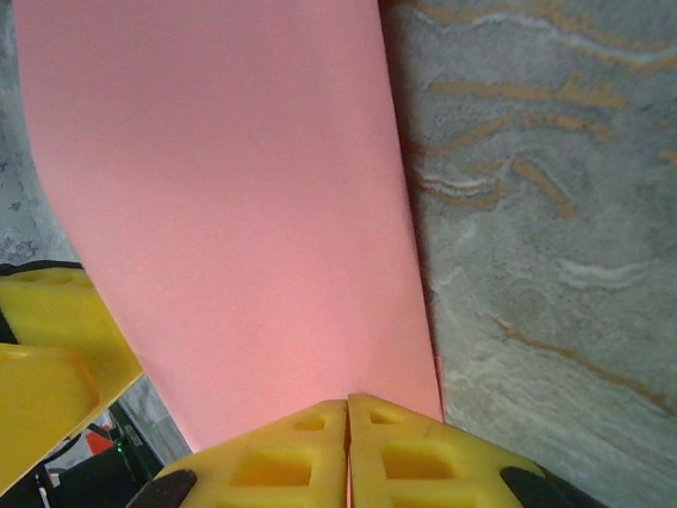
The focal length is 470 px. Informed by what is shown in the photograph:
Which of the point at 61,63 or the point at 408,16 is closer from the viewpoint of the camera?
the point at 408,16

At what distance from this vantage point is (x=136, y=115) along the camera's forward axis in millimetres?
95

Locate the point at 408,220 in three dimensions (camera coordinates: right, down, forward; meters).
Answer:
(0.010, -0.005, 0.067)

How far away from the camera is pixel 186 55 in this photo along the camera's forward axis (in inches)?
3.21

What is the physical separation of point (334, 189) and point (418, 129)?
1.7 cm

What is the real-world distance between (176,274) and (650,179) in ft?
0.307

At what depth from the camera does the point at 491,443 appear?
70 millimetres

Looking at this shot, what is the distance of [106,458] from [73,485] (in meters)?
0.030

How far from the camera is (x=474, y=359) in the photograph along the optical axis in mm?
67

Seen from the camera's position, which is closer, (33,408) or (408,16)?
(408,16)

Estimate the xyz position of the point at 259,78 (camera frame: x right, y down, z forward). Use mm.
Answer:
(-13, -28, 73)

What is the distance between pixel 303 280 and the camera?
0.281 feet

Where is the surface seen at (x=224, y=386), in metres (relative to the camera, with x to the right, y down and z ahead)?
(-0.029, 0.033, 0.118)

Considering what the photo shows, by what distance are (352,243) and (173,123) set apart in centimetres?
4.5

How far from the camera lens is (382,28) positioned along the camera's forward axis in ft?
0.197

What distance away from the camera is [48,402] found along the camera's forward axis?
3.93 inches

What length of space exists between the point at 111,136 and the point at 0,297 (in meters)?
0.083

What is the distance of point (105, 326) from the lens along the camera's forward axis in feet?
0.460

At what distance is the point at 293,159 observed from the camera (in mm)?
75

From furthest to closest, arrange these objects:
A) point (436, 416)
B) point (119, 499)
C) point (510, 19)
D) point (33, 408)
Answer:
point (119, 499), point (33, 408), point (436, 416), point (510, 19)

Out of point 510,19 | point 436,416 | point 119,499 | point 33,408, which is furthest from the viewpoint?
point 119,499

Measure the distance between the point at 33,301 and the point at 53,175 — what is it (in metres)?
0.050
